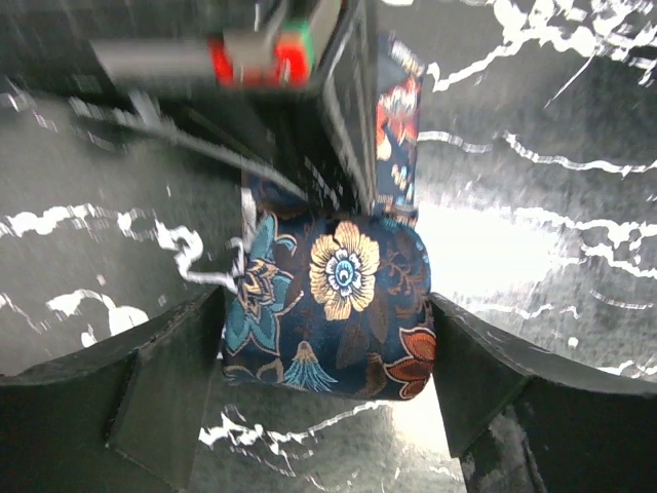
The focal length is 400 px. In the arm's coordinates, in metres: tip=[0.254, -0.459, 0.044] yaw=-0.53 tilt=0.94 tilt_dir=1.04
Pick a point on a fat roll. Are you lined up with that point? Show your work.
Fat roll: at (329, 308)
Spot straight below the gripper: (324, 302)
Error right in the image: about 0.001 m
Error up in the image: about 0.000 m
Image right, in the arm's axes = (cos(yaw), sin(yaw)) = (cos(-0.53), sin(-0.53)) = (0.863, -0.506)
Image up, in the arm's axes = (-sin(yaw), cos(yaw)) = (0.506, 0.863)
Move = error right * image right + error up * image up = 0.001 * (0.863, -0.506) + 0.000 * (0.506, 0.863) = (0.001, -0.001) m
New position = tip + move = (0.254, -0.459) + (0.001, -0.001) = (0.255, -0.460) m
Length of the move = sqrt(0.001^2 + (-0.001)^2) = 0.001 m
Lined up (within 0.02 m)? 0.001 < 0.02, so yes
